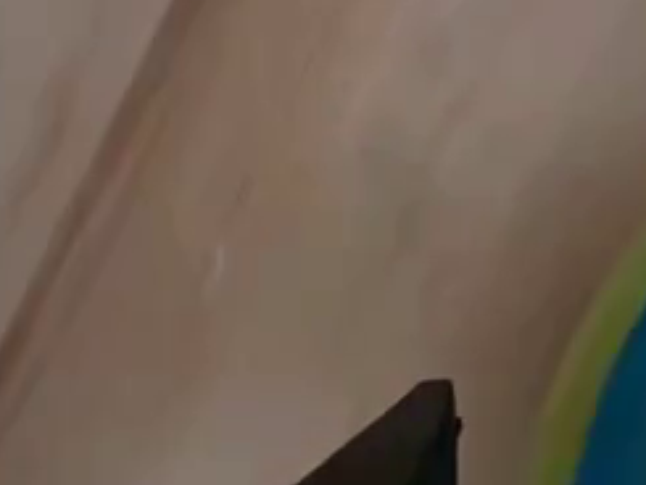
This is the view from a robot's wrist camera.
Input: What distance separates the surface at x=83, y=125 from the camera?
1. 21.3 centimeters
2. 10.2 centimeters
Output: 1
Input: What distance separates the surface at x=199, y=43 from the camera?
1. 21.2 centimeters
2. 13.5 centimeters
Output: 1
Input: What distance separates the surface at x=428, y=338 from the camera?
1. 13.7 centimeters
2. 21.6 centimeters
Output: 2
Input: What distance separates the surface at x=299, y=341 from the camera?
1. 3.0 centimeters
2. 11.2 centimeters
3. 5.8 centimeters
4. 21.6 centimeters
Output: 4
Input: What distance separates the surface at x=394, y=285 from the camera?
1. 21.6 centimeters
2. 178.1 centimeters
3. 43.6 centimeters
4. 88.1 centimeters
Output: 1
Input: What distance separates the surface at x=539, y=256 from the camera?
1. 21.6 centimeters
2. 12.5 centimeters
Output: 1
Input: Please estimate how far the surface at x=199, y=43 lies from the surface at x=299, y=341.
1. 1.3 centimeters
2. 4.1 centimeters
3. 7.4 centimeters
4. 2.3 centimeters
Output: 3
